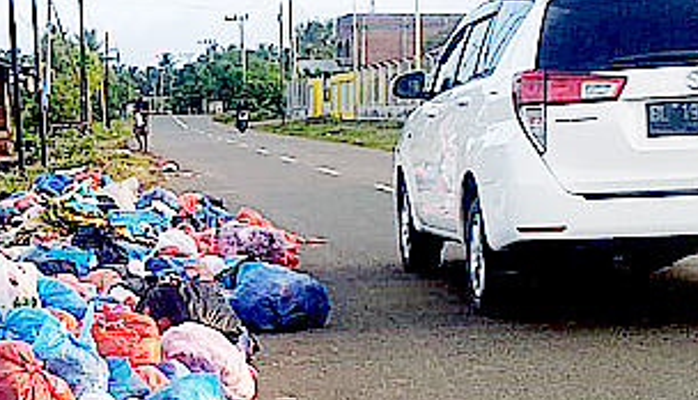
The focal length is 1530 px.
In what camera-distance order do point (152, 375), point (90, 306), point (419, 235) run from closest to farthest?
point (152, 375), point (90, 306), point (419, 235)

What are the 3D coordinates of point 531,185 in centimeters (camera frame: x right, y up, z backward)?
(104, 8, -894)

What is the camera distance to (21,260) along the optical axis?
1062 centimetres

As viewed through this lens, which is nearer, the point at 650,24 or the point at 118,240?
the point at 650,24

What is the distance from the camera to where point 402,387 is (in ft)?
25.6

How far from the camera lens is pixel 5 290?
8562mm

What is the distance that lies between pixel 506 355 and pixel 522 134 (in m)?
1.31

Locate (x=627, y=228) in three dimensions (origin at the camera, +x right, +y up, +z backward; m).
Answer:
(1.58, -0.16, -8.91)

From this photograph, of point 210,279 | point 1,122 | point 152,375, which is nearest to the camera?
point 152,375

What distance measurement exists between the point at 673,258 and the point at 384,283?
313 cm

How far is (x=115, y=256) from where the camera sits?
11.4 meters

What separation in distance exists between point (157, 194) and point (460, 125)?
8281 millimetres

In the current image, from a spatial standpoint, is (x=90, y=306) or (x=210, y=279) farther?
(x=210, y=279)

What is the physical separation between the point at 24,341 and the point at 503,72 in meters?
3.66

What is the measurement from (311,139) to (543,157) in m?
49.9

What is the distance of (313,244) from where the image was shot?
14.9 meters

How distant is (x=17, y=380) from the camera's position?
5971 mm

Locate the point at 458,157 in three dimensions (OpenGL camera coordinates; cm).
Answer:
(72, 28, -1037)

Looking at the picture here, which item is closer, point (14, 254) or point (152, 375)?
point (152, 375)

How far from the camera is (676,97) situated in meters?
8.81

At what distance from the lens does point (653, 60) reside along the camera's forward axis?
8.84 meters

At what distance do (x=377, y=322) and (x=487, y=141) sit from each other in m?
1.39

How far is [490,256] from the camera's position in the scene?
31.5 ft
